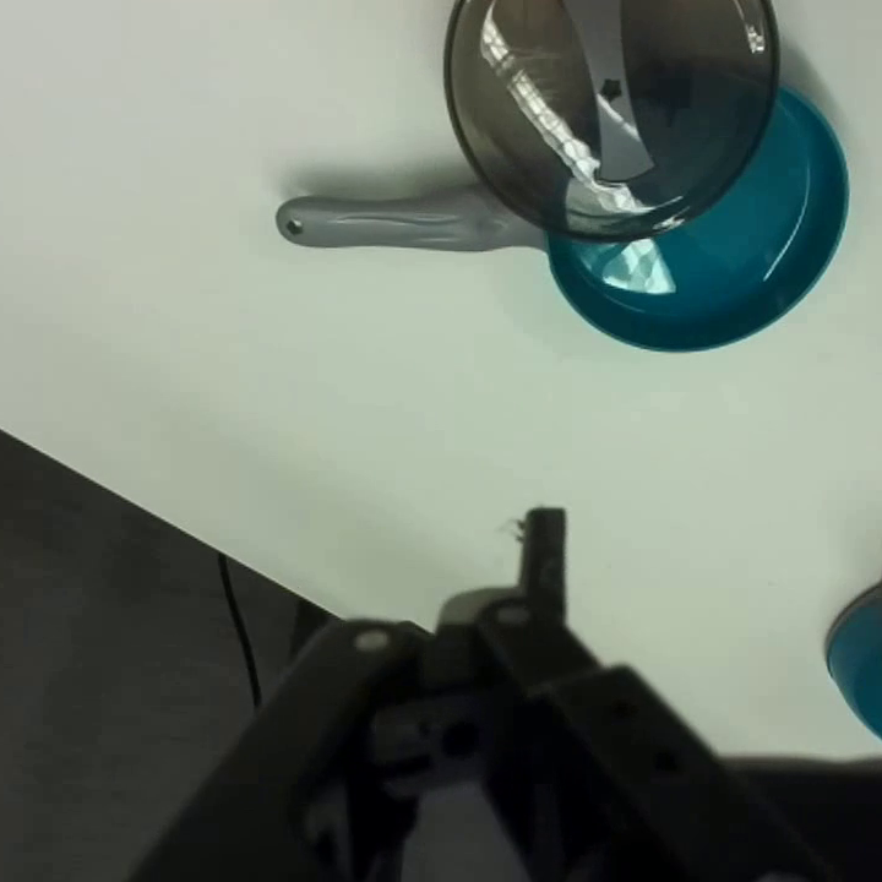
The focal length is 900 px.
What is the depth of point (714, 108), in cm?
31.5
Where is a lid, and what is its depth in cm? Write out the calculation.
Location: (676, 124)
Edge pixels: (452, 120), (767, 120)
Size in pixels = 767 - 452 = 315 px
True size: about 11.2 cm
Distance = focal length * true size / size in pixels = 900 * 11.2 / 315 = 32.0 cm
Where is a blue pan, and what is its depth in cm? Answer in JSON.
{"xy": [749, 276], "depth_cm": 38.4}
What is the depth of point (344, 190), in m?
0.352
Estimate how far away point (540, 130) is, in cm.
31.6
